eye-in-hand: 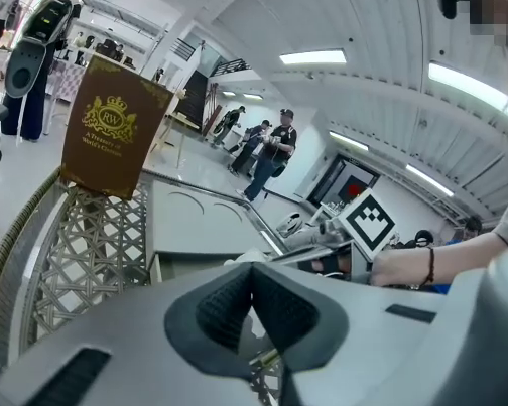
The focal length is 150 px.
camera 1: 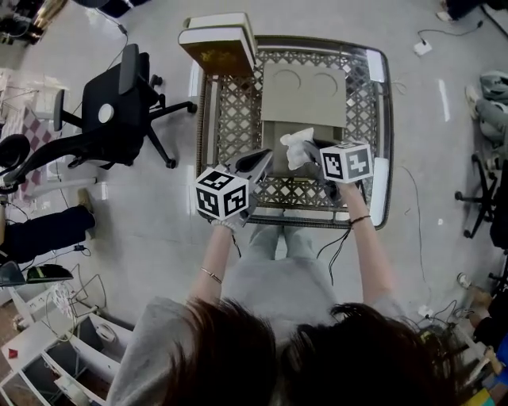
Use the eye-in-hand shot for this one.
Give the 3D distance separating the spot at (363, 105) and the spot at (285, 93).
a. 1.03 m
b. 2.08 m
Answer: b
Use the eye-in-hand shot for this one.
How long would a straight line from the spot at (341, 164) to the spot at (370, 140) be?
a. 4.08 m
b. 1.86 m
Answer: b
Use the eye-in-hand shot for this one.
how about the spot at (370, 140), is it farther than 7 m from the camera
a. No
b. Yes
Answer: a
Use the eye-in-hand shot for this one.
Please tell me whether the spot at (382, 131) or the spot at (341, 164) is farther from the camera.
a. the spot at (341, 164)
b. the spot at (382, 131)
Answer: a
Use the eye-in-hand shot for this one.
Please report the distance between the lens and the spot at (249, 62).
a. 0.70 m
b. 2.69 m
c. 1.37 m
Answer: b
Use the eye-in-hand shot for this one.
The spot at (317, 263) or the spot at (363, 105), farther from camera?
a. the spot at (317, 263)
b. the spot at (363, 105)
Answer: b
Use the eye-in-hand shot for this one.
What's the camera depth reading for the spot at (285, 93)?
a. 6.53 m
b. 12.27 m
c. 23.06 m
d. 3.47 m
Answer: d
